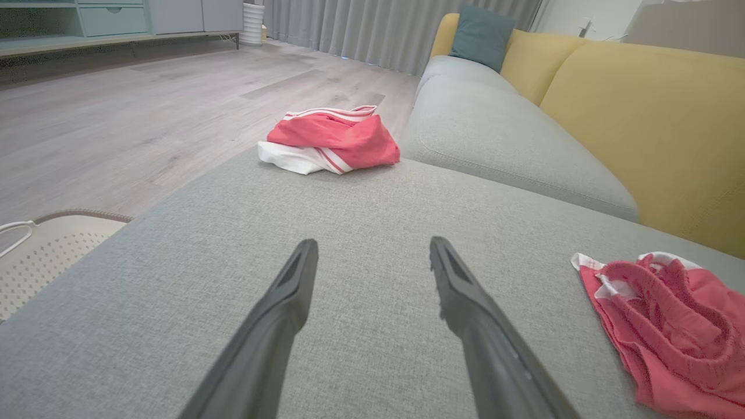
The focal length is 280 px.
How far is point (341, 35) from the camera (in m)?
3.330
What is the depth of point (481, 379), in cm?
6.6
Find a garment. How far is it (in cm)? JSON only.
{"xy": [337, 140], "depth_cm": 35.2}
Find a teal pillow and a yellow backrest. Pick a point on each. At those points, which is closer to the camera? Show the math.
Teal pillow: at (485, 28), depth ≈ 228.4 cm
Yellow backrest: at (645, 100), depth ≈ 75.0 cm
Depths: 75.0 < 228.4
Answer: yellow backrest
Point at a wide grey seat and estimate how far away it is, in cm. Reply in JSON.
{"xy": [114, 339], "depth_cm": 17.3}
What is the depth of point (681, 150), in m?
0.599
